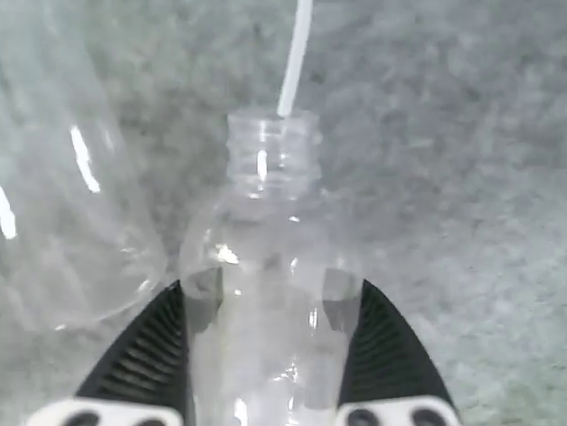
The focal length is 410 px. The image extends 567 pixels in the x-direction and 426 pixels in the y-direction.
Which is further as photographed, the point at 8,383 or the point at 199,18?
the point at 8,383

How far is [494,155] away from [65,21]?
0.13 m

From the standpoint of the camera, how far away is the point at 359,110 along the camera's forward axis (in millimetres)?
122

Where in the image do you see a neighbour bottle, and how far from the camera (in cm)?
(59, 187), 13.5 cm

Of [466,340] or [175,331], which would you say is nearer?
[175,331]

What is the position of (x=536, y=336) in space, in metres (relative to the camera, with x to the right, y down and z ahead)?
(0.095, 0.046, 0.151)

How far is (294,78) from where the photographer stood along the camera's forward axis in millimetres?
119

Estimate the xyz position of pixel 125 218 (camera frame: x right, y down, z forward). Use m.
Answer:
(-0.053, 0.002, 0.139)

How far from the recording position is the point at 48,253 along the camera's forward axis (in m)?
0.14

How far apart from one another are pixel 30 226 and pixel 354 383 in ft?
0.39

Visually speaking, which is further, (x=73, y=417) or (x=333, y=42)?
(x=333, y=42)

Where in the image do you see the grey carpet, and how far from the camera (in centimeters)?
(466,178), 12.9 centimeters

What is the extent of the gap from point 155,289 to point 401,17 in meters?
0.12

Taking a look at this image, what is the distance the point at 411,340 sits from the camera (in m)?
0.10

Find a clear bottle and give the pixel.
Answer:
(271, 215)

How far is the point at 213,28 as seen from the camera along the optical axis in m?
0.11

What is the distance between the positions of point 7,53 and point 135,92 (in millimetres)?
37

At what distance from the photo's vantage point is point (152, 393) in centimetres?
8.4

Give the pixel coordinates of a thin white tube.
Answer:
[296,52]

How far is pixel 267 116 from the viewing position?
0.398 ft

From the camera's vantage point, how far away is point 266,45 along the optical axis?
0.380 ft
